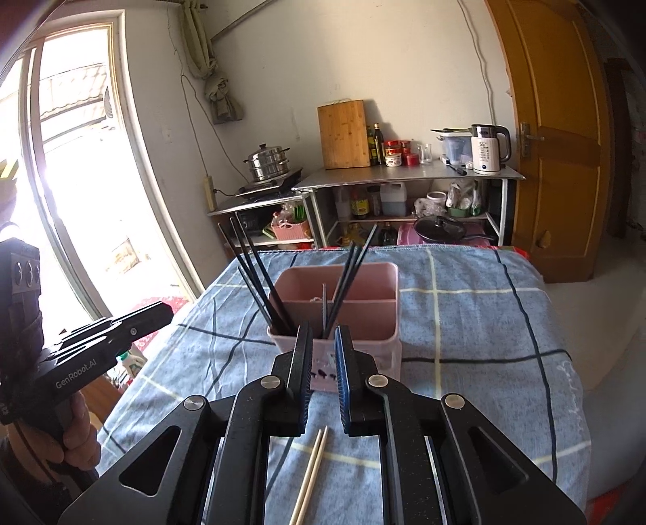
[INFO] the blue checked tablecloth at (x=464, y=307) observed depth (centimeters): 36.7
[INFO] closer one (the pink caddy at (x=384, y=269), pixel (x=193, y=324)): pink caddy at (x=384, y=269)
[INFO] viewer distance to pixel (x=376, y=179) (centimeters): 111.5
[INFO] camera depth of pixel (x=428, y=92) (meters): 1.106
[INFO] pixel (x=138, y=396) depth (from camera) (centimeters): 33.4
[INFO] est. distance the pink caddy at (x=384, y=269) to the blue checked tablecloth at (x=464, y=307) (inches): 7.6
